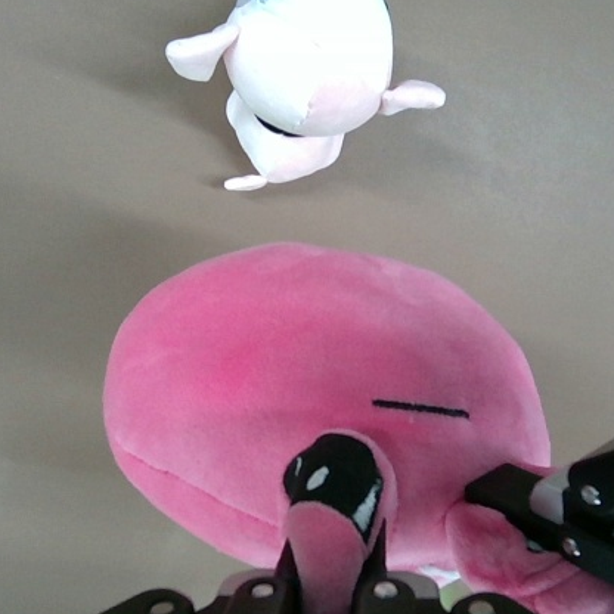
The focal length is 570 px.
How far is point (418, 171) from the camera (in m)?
0.512
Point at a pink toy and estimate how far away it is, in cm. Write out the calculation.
Pixel: (304, 394)
Opposite edges: (193, 532), (535, 386)
Span in pixels = √((535 - 193)² + (532 - 386)²) = 372 px
True span ≈ 12.3 cm
Distance from the camera = focal length × true span / span in pixels = 570 × 12.3 / 372 = 18.8 cm
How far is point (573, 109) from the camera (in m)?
0.525
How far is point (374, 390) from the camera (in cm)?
18.0
